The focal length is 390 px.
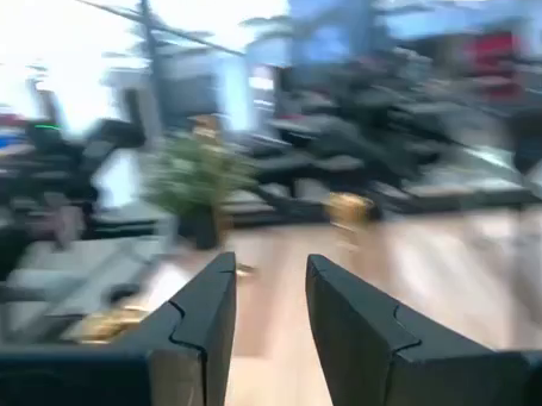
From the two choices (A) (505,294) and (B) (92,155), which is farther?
(B) (92,155)

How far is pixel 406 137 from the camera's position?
0.577 meters

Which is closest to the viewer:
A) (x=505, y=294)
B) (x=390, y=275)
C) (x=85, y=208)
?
(x=505, y=294)

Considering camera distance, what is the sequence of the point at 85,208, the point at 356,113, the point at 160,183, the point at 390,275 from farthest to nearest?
the point at 85,208 → the point at 160,183 → the point at 356,113 → the point at 390,275

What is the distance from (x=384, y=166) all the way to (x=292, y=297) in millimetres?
228

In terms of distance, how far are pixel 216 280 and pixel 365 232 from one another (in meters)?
0.633

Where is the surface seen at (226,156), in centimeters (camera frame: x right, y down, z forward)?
(-7.6, -7.9, 65.6)

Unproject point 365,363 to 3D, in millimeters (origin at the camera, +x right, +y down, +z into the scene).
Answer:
(17, 29, 71)

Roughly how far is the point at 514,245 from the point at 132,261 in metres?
0.606

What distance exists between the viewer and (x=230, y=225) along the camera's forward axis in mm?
802

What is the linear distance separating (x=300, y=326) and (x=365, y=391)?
0.386 m

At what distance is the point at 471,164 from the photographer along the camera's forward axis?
1.798 ft

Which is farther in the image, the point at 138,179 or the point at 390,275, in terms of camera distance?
the point at 138,179

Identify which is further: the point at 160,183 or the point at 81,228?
the point at 81,228

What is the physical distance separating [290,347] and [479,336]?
18.4 cm

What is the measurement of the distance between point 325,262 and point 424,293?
0.429 metres

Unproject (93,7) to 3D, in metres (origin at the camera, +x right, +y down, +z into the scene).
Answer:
(-1.407, -1.551, 2.940)

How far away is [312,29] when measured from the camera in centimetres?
137.6

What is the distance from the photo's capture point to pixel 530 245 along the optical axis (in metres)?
0.569

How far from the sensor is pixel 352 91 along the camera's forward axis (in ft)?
1.930

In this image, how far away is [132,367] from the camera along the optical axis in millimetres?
34

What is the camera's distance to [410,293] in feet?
1.594

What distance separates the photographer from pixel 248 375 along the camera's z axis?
371 mm
